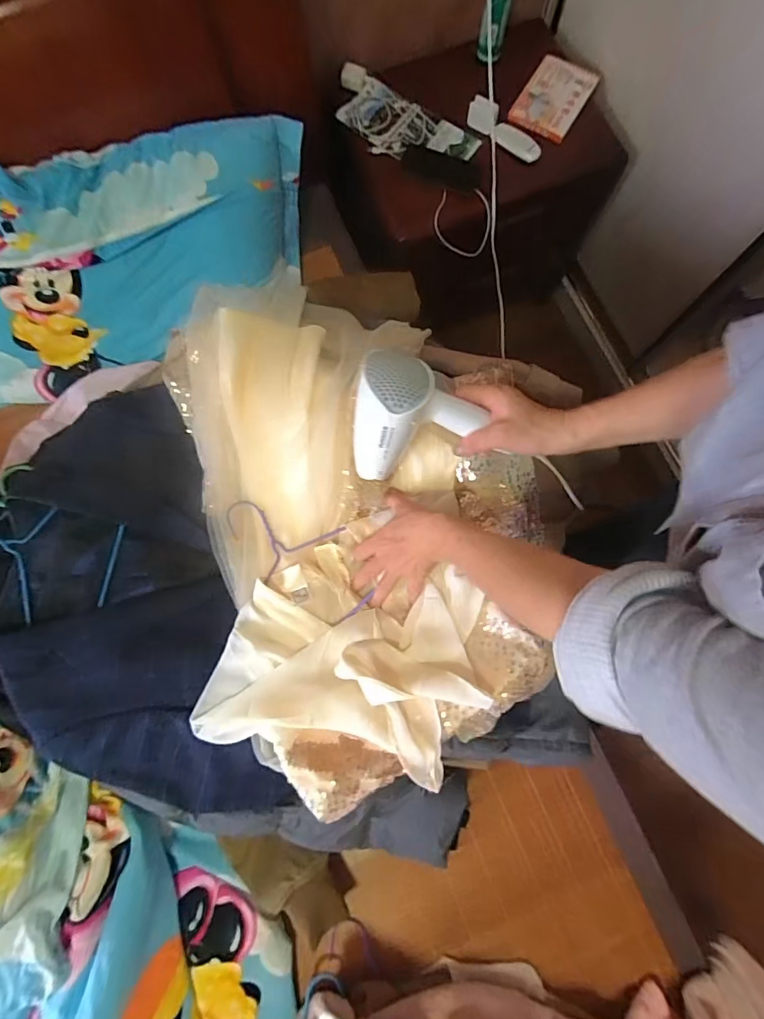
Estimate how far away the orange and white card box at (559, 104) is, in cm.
92.1
